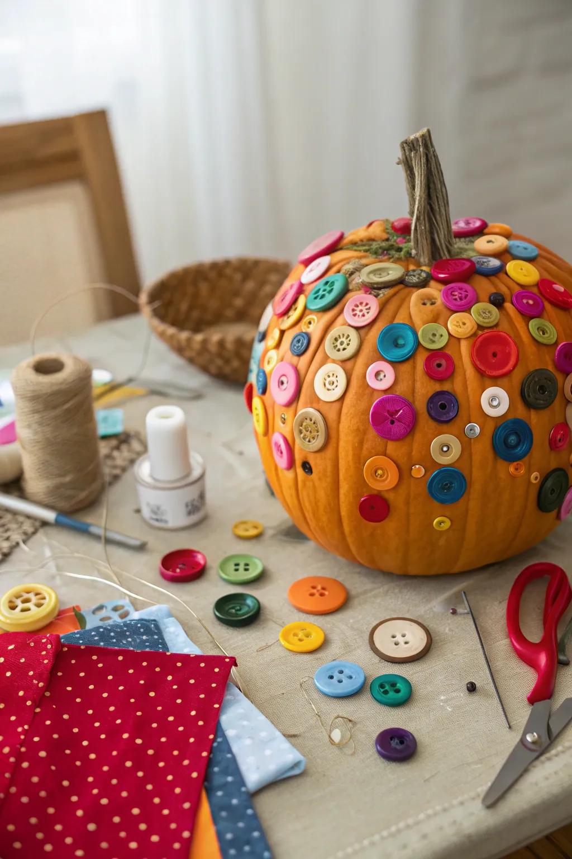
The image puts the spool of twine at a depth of 78 centimeters.
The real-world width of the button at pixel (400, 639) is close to 3 centimeters.
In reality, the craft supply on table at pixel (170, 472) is 4 centimeters wide.
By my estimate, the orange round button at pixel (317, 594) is 71 centimeters from the camera.
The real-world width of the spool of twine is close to 5 centimeters.
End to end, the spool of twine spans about 10 centimeters.
